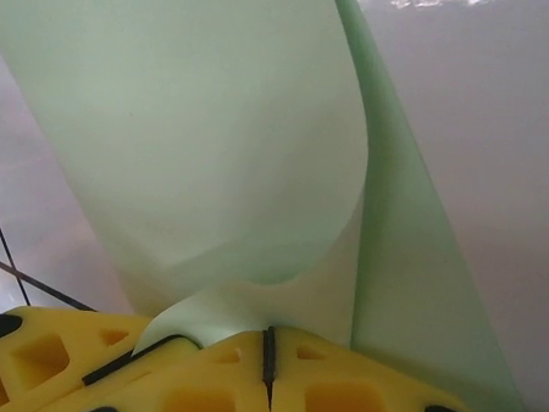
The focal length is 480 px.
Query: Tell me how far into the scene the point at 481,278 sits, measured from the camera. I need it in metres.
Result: The depth is 0.065 m.
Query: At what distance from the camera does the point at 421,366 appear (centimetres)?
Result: 7.8 cm.
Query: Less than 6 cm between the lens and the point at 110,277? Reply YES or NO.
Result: NO
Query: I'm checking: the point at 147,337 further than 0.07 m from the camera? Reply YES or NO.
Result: YES
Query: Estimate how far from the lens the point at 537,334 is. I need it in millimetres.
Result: The point at 537,334 sits about 63 mm away.
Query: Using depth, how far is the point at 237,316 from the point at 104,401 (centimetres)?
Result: Just about 3.3 cm.
